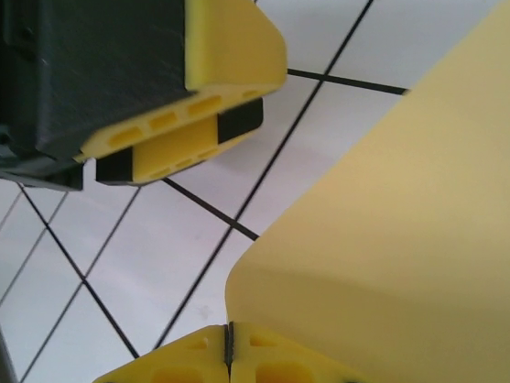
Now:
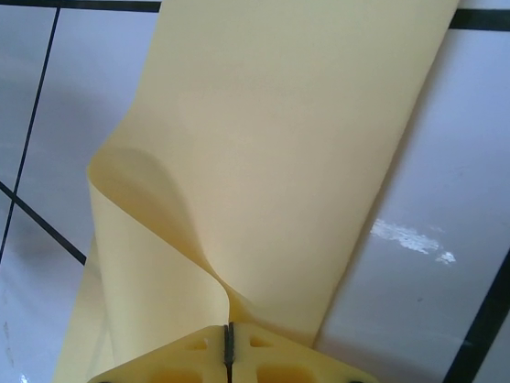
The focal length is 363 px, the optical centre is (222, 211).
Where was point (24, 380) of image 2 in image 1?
out of view
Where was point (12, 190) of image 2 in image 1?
[232, 216]
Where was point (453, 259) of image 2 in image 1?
out of view
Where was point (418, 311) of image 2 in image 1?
out of view
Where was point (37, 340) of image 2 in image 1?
hidden
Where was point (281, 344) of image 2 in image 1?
on the gripper
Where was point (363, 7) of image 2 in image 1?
out of view
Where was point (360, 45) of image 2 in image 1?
out of view
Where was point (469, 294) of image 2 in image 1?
out of view
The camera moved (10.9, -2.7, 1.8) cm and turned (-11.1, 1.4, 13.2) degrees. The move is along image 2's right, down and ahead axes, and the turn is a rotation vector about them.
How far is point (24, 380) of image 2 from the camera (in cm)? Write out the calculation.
Match in image 1: out of view, so can't triangulate
Estimated depth ≈ 17.2 cm
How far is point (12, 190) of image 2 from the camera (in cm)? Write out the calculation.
Match in image 1: (232, 216)
Lens distortion: small
Corrected for the turn = (232, 216) rotated by (11.1, -1.4, -13.2) degrees = (216, 144)
Shift in x = 216 − 12 = 204 px
Pixels from centre = 216 − 222 = -6 px
Depth = (focal length × move right − pixels from centre × move ahead) / shift = (363 × 10.9 − (-6) × 1.8) / 204 = (3956.7 − (-10.8)) / 204 = 3967.5 / 204 = 19.4 cm
